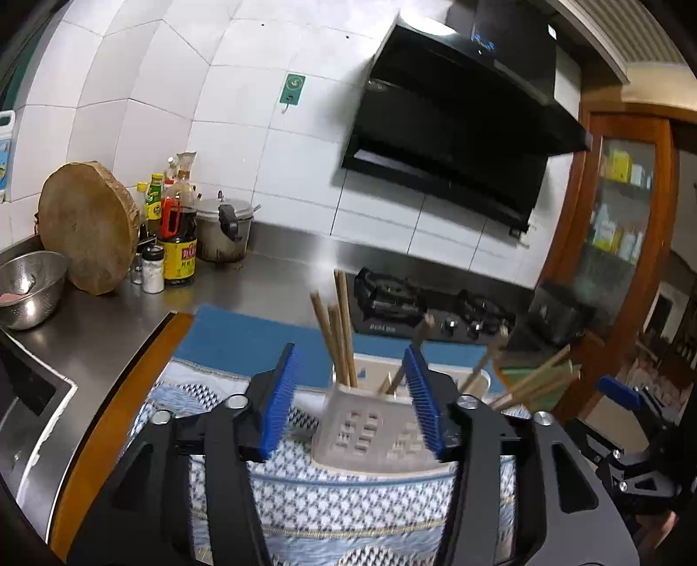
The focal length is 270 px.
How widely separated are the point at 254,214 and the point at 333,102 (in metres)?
0.528

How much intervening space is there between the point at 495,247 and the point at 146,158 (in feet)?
4.768

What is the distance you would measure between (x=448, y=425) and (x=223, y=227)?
2.489 ft

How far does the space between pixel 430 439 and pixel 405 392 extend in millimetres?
249

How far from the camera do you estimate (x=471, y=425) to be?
0.064 metres

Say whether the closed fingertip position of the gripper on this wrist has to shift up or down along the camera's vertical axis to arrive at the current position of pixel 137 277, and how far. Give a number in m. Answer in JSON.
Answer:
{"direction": "up", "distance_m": 0.046}

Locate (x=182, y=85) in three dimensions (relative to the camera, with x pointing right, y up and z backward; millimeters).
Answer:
(-571, 664, -581)

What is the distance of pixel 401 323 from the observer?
0.772 metres

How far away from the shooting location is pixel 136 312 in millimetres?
442

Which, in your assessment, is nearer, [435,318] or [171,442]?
[171,442]

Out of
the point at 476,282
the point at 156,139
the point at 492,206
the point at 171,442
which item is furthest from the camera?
the point at 476,282

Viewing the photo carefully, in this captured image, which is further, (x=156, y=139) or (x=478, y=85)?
(x=478, y=85)

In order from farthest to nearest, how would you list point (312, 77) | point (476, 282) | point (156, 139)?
1. point (476, 282)
2. point (312, 77)
3. point (156, 139)

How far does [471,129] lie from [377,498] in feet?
3.752

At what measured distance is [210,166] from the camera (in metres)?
0.862

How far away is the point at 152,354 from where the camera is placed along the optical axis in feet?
1.173

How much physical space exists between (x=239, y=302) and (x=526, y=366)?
3.036ft

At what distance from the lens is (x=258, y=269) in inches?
33.54

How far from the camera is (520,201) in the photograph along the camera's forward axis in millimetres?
1006

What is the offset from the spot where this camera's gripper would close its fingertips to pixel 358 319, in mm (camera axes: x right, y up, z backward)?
(19, -67, -591)

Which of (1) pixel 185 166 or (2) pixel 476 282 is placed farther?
(2) pixel 476 282

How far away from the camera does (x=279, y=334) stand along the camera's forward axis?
19.84 inches

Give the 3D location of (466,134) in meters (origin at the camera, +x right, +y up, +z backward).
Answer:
(0.448, 0.576, -0.864)

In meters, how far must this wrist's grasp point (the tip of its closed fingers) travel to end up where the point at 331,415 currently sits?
0.150

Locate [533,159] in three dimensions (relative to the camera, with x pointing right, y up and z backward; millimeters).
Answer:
(827, 559, -919)

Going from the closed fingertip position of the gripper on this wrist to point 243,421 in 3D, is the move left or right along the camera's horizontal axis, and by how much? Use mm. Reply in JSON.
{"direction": "left", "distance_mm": 33}

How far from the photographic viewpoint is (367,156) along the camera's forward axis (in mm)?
898
